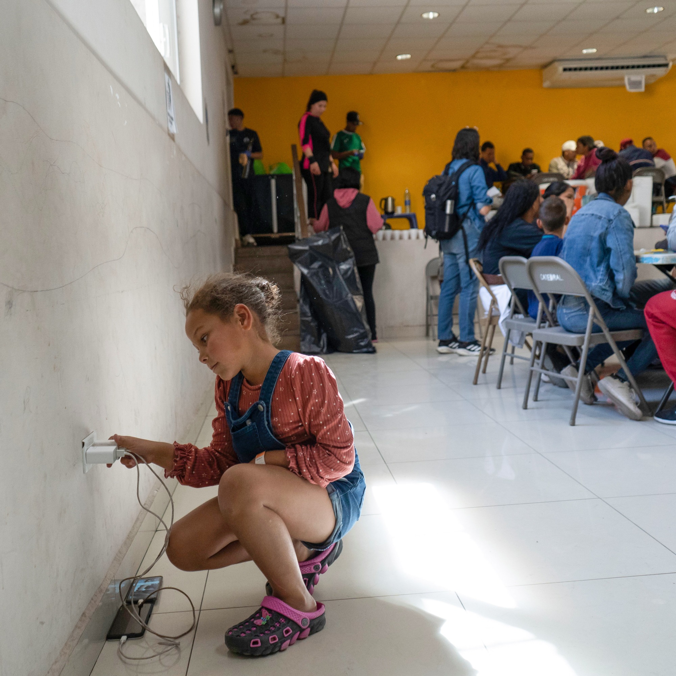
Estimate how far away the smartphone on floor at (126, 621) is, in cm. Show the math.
Edges: (107, 640), (153, 603)
Real size ≈ 12.4 cm
Size in the image = √((153 − 107)² + (640 − 603)²) = 59 px
Focal length ≈ 630 px
Distance from the camera = focal length × real size ÷ size in the image = 630 × 12.4 ÷ 59 = 132.4 cm
